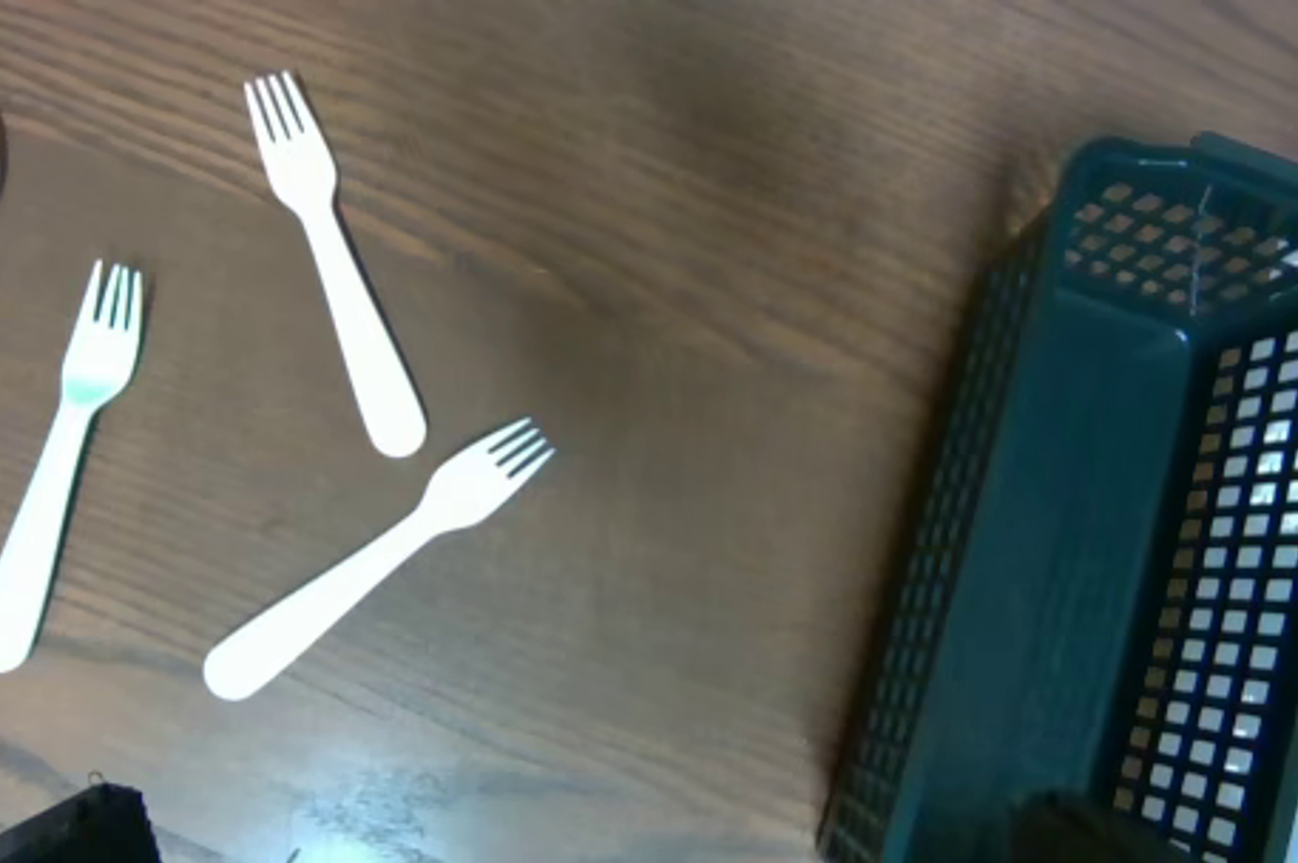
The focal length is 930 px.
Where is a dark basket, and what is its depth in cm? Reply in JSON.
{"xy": [1111, 620], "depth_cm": 38.4}
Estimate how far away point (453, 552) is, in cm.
36.6
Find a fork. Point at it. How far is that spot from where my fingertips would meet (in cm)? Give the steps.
Where the fingertips would meet: at (563, 838), depth: about 9.5 cm
Fork: at (472, 484), depth: about 36.5 cm
Forward = object depth - fingertip depth = 36.5 - 9.5 = 27.0 cm
Right of the fingertips: about -3.8 cm
Down from the fingertips: about -4.5 cm
Straight-line distance = sqrt(forward^2 + right^2 + down^2) = sqrt(27.0^2 + (-3.8)^2 + (-4.5)^2) = 27.6 cm
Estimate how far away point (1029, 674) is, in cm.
37.9
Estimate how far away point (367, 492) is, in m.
0.365
